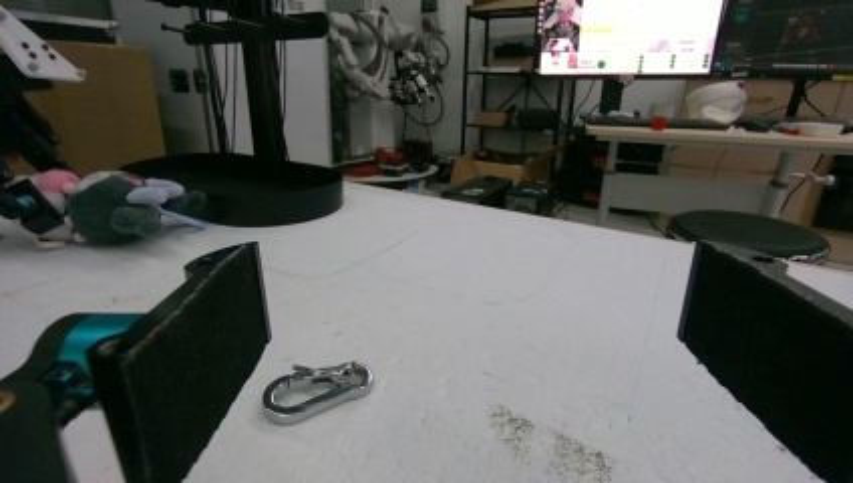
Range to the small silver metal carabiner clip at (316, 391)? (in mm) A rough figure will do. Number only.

199

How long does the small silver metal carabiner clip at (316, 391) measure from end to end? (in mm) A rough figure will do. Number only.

46

